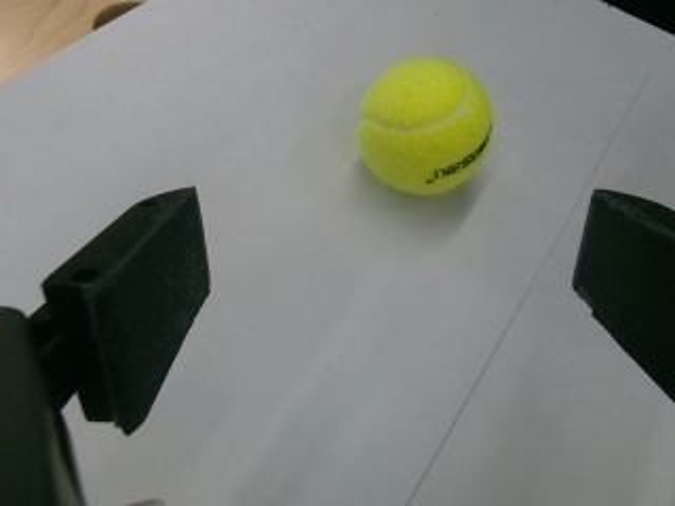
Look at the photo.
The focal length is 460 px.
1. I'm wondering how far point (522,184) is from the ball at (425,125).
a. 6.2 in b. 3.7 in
b.
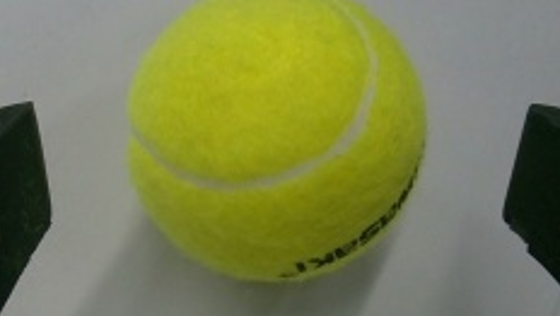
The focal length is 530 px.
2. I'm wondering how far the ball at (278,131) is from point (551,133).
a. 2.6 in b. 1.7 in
b.
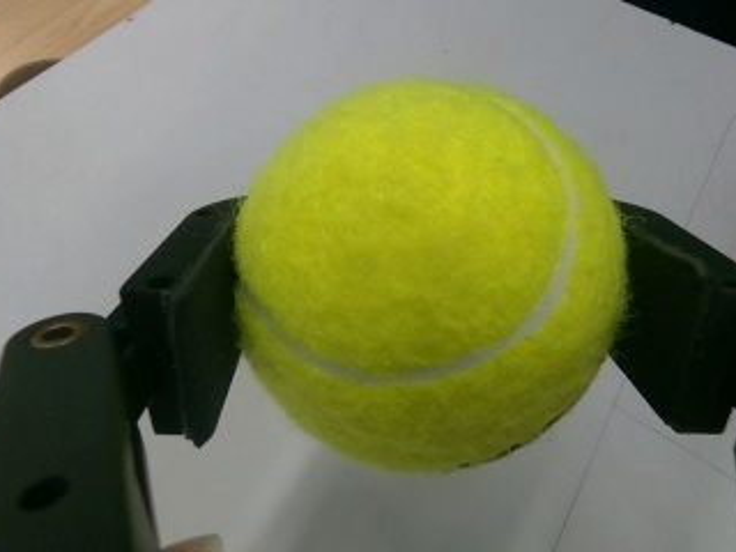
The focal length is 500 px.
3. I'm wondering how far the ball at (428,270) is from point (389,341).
0.5 in
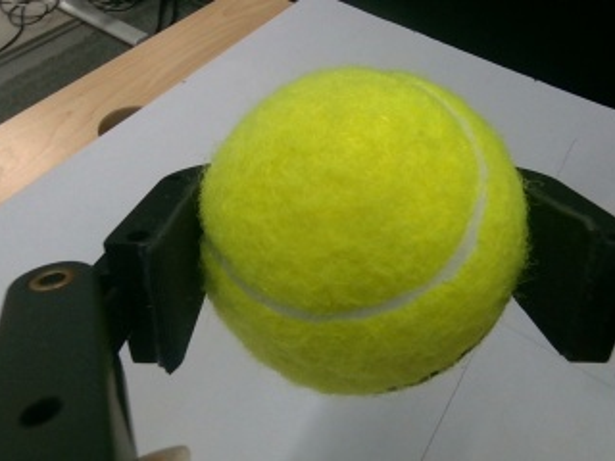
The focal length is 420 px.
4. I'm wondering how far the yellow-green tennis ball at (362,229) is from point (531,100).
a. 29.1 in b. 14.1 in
b.
